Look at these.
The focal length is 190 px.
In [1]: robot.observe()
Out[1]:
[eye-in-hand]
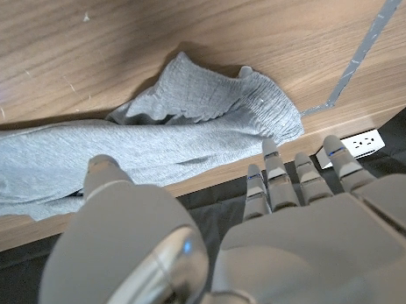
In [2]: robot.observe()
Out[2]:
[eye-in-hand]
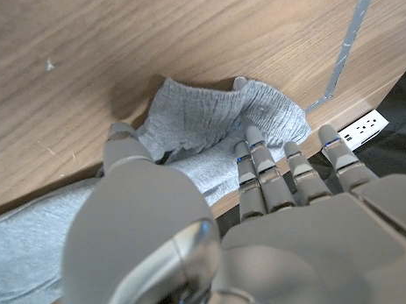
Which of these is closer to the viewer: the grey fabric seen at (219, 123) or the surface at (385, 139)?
It's the grey fabric seen at (219, 123).

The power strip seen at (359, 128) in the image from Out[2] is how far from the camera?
The power strip seen at (359, 128) in the image from Out[2] sits about 446 mm away.

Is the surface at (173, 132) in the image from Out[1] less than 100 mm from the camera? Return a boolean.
False

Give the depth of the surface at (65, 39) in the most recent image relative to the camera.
I'd estimate 115 mm.

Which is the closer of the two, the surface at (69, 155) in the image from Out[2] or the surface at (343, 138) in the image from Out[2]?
That's the surface at (69, 155) in the image from Out[2].

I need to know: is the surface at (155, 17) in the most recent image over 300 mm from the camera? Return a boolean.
False

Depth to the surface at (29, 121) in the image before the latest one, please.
It's about 215 mm away.

